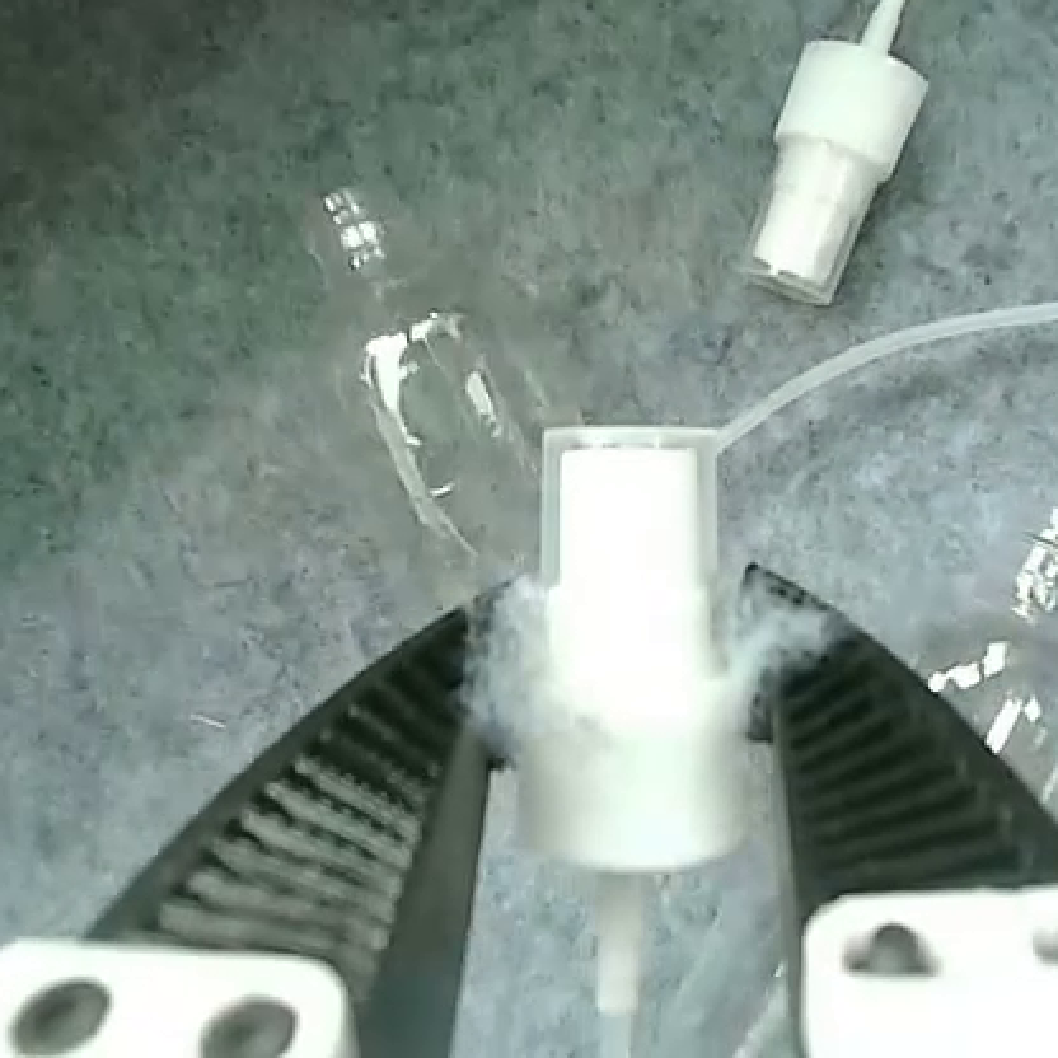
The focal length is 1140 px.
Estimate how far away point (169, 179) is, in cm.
24.2
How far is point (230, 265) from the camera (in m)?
0.238
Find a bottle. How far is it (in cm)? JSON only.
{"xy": [448, 398], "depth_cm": 22.9}
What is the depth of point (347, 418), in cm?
23.2
